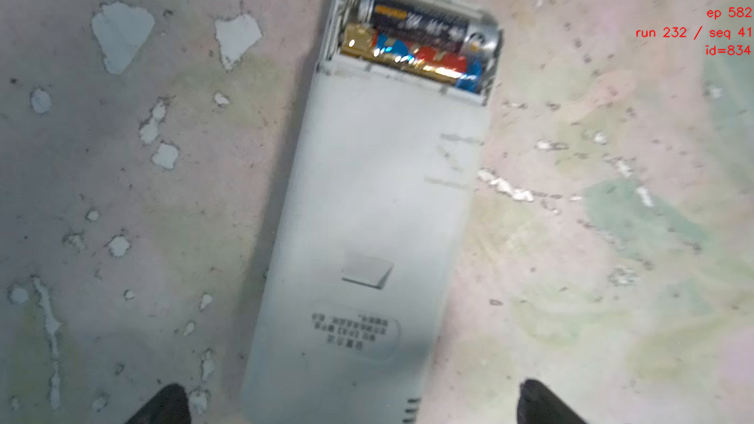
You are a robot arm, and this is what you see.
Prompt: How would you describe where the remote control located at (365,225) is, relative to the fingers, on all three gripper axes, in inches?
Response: right: 0.2in, up: 1.2in, forward: 1.1in

